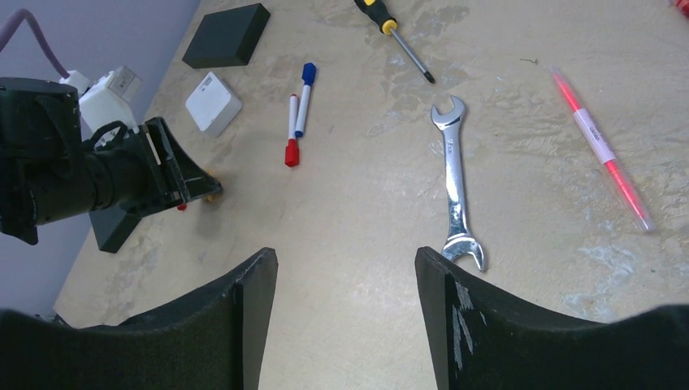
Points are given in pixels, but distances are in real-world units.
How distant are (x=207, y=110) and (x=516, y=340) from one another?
0.55 metres

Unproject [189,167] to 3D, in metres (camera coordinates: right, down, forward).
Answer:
(-0.192, -0.039, 0.420)

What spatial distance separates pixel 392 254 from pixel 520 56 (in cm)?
21.7

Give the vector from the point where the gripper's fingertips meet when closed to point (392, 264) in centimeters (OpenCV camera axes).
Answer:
(3.9, 3.2, 16.9)

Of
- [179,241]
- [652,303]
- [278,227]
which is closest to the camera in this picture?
[652,303]

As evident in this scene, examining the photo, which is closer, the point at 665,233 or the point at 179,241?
the point at 665,233

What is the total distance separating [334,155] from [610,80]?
0.26 m

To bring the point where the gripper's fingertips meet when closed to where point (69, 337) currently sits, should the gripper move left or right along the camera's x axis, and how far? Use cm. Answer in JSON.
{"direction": "left", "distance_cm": 3.2}

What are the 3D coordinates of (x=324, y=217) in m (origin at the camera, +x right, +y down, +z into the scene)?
(-0.028, 0.018, 0.374)

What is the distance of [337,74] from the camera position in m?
0.44

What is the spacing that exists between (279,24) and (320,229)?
36.2cm

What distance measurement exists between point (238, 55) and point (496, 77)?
1.275 ft

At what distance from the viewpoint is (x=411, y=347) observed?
0.930 feet

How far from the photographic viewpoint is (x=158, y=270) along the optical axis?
491mm

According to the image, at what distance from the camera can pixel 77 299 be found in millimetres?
577

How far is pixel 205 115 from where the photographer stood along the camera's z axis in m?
0.52

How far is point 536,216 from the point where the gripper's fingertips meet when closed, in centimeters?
18.9

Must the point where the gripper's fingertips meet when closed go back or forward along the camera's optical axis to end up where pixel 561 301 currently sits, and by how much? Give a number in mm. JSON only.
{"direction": "forward", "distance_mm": 95}

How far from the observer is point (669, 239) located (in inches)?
8.85

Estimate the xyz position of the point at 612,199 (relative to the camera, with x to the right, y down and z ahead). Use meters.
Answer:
(0.186, 0.000, 0.248)

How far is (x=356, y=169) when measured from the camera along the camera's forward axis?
37.4 cm

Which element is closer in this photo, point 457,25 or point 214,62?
point 457,25

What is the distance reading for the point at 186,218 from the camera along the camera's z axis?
0.50m

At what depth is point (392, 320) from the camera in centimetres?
29.9

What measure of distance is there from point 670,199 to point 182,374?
0.974 feet

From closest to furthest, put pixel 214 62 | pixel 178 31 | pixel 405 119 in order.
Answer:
1. pixel 405 119
2. pixel 214 62
3. pixel 178 31

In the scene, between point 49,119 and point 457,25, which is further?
point 457,25
